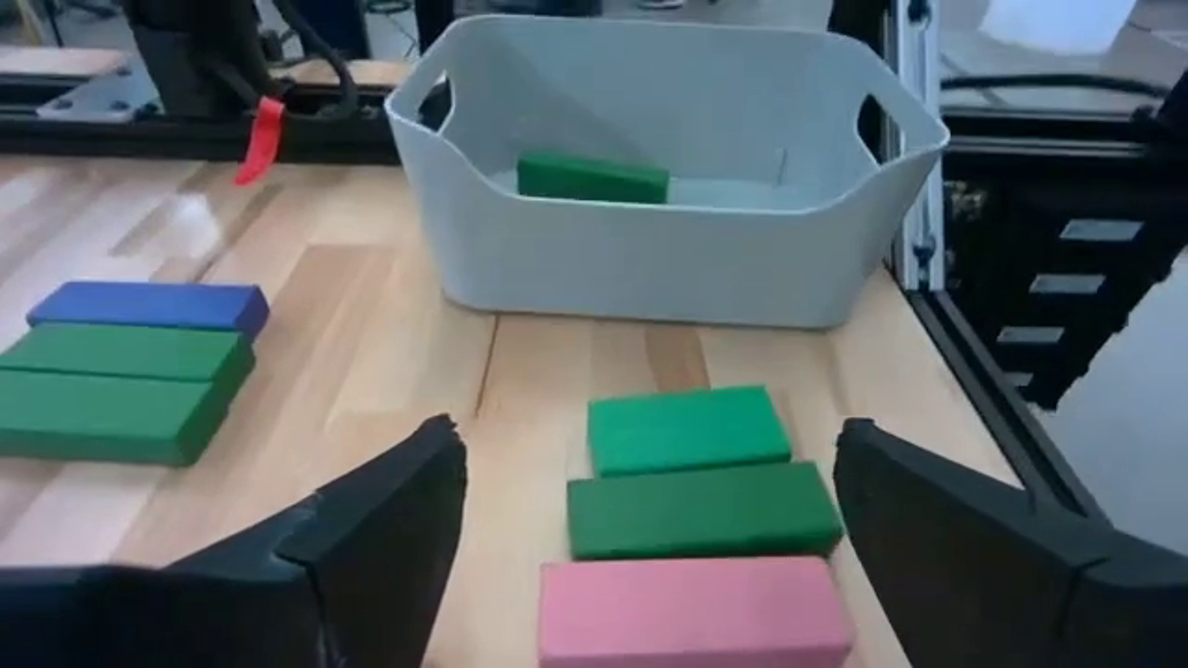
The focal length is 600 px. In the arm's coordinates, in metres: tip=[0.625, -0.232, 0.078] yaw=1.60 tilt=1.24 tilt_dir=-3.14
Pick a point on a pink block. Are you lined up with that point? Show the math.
Pink block: pixel (697, 609)
Spot straight below the gripper: (624, 606)
Error right in the picture ≈ 0.018 m
Error up in the picture ≈ 0.000 m
Picture right, in the arm's axes = (cos(yaw), sin(yaw)) = (cos(1.60), sin(1.60)) = (-0.029, 1.000)
Picture up, in the arm's axes = (-sin(yaw), cos(yaw)) = (-1.000, -0.029)
Move = error right × picture right + error up × picture up = 0.018 × (-0.029, 1.000) + 0.000 × (-1.000, -0.029) = (-0.001, 0.018) m
Goal = tip + move = (0.625, -0.232) + (-0.001, 0.018) = (0.624, -0.214) m
Distance to move = √((-0.001)² + 0.018²) = 0.018 m
Lined up (within 0.02 m)? 0.018 < 0.02, so yes
